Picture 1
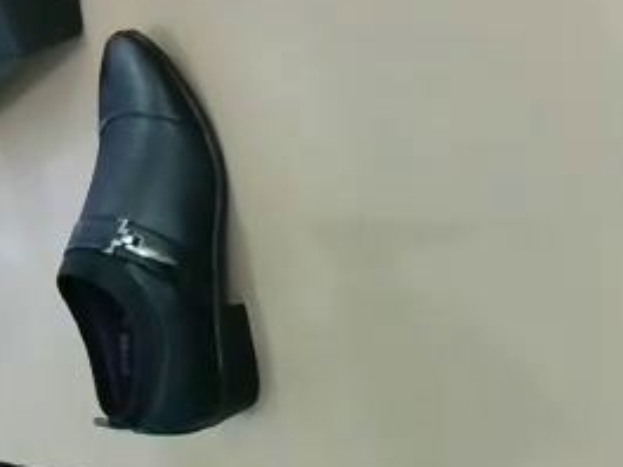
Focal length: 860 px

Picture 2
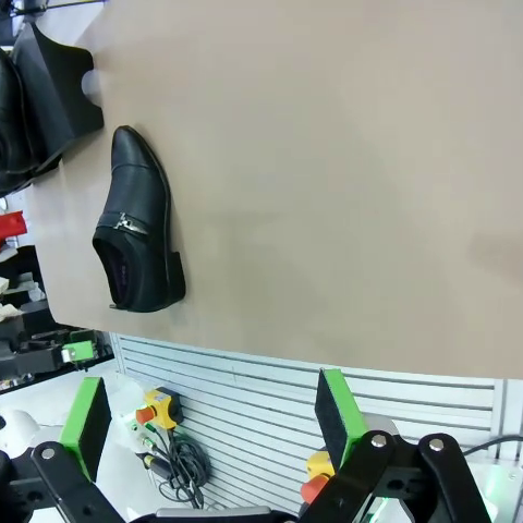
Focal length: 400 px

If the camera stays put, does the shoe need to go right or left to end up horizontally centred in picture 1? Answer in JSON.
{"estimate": "right"}
